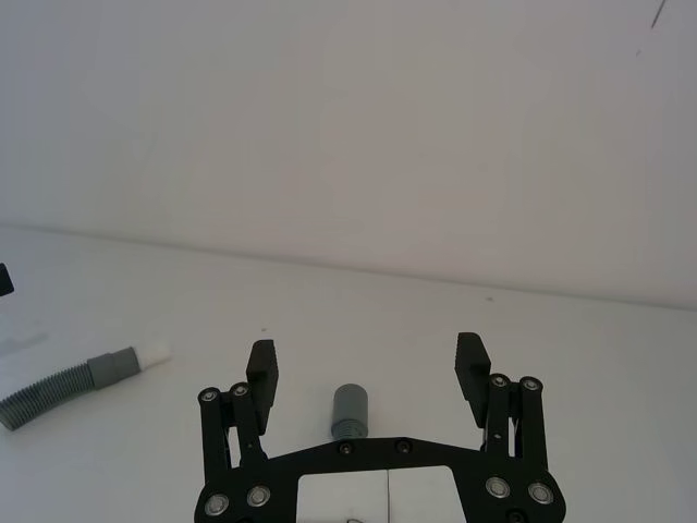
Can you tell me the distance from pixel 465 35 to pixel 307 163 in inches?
9.14

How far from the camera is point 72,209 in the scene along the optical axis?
64.1 cm

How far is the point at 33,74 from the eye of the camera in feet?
1.789

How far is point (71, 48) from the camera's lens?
0.521 meters

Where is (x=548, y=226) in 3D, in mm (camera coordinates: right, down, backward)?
(252, -44, -529)

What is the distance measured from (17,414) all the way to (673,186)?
685 mm

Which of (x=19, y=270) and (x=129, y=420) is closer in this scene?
(x=129, y=420)

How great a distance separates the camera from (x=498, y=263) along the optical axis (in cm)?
56.4

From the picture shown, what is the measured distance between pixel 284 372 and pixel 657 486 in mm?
319

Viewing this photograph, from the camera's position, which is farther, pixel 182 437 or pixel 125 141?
pixel 125 141

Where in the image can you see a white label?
(343, 496)

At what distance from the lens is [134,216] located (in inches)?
24.71

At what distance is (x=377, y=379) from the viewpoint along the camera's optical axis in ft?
1.330

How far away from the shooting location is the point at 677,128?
448 millimetres

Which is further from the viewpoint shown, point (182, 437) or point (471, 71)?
point (471, 71)

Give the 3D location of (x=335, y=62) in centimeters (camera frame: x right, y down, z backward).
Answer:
(-1.0, -22.3, -47.9)

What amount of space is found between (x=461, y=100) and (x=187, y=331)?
1.284 ft

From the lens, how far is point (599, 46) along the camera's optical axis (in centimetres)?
42.6
